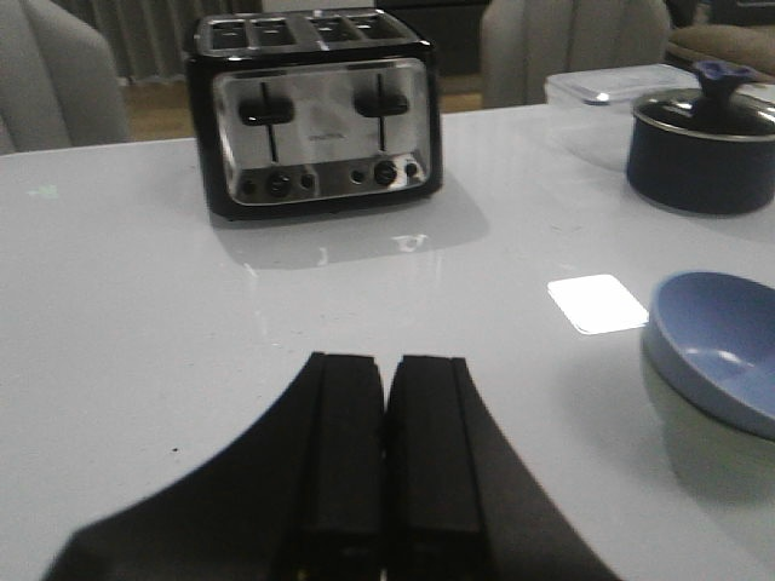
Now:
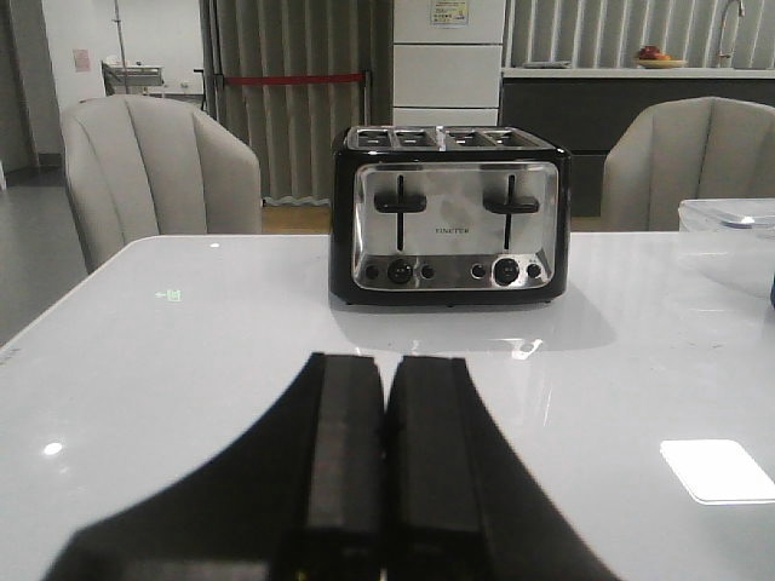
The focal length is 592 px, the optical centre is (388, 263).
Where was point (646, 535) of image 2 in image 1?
[511, 419]
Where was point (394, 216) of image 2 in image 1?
[262, 127]
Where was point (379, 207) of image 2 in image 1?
[245, 120]
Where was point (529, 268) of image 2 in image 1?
[407, 167]
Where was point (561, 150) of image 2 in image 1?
[426, 42]
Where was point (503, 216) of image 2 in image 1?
[375, 119]
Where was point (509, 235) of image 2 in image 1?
[383, 137]
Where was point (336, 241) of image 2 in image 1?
[205, 159]
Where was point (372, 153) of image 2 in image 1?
[228, 59]
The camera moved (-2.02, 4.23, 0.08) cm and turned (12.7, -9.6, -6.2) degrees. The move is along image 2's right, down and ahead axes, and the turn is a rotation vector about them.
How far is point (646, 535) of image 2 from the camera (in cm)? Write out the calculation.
In image 1: (511, 419)
Lens distortion: small
Without the rotation = (511, 419) rotated by (-12.7, 9.6, 6.2) degrees = (608, 604)
Disparity in y = 604 - 535 = 69 px
Pixels from centre = 604 - 263 = 341 px
Depth = (focal length × move down - pixels from centre × move ahead) / disparity = (592 × 4.23 - 341 × 0.08) / 69 = (2504.16 - 27.28) / 69 = 2476.88 / 69 = 35.9 cm
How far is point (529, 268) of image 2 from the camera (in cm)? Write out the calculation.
In image 1: (407, 167)
Lens distortion: small
Without the rotation = (407, 167) rotated by (-12.7, 9.6, 6.2) degrees = (511, 307)
Disparity in y = 307 - 268 = 39 px
Pixels from centre = 307 - 263 = 44 px
Depth = (focal length × move down - pixels from centre × move ahead) / disparity = (592 × 4.23 - 44 × 0.08) / 39 = (2504.16 - 3.52) / 39 = 2500.64 / 39 = 64.1 cm
